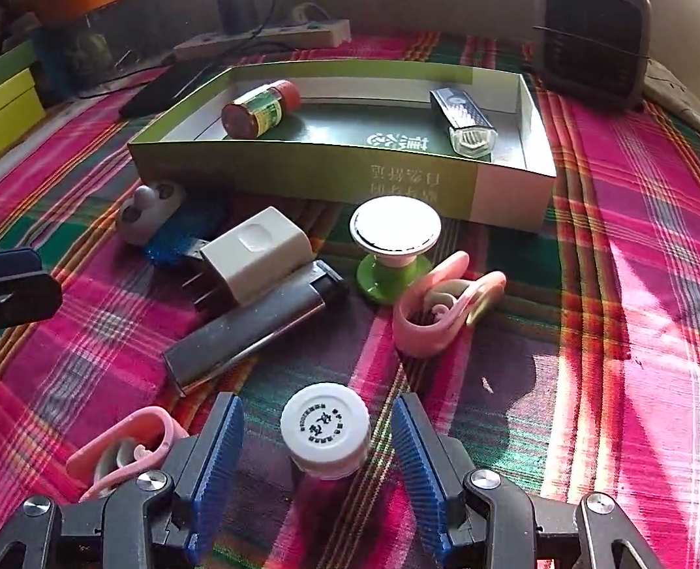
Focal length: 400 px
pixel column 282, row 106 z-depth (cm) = 27
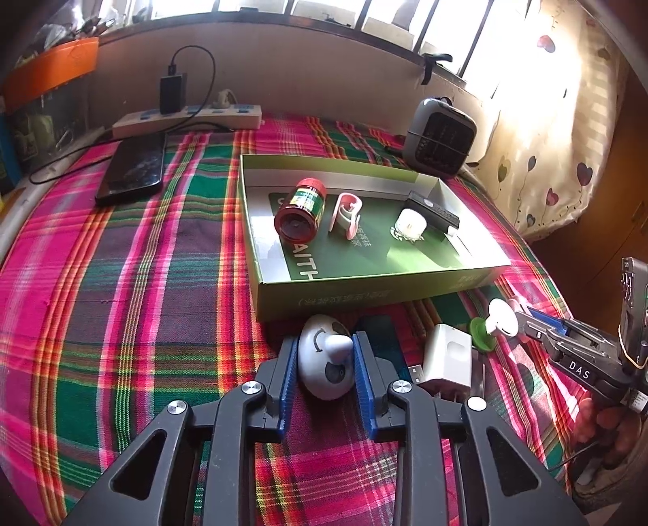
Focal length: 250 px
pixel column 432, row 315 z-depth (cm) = 18
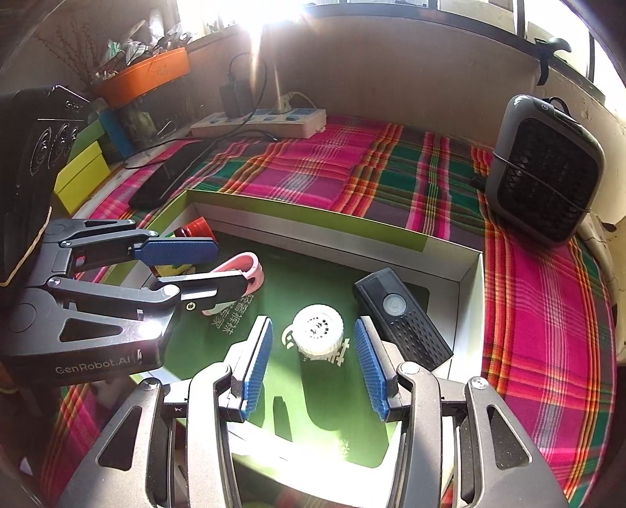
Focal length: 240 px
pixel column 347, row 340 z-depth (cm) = 13
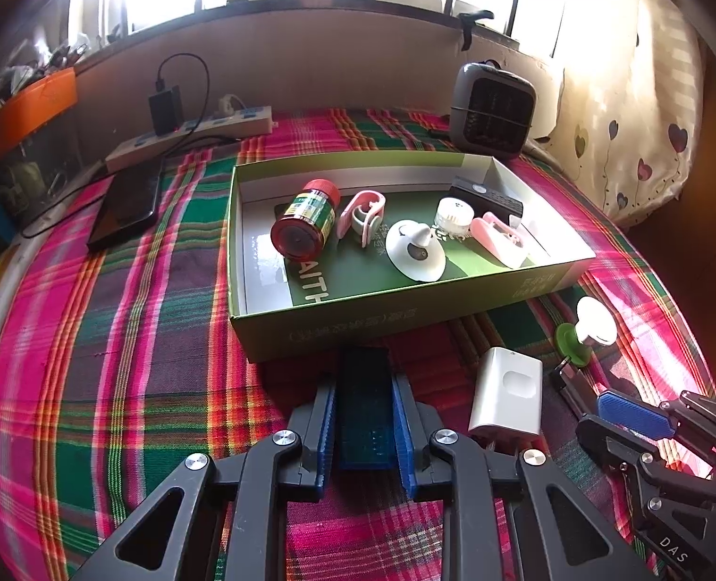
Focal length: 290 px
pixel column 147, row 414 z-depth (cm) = 10
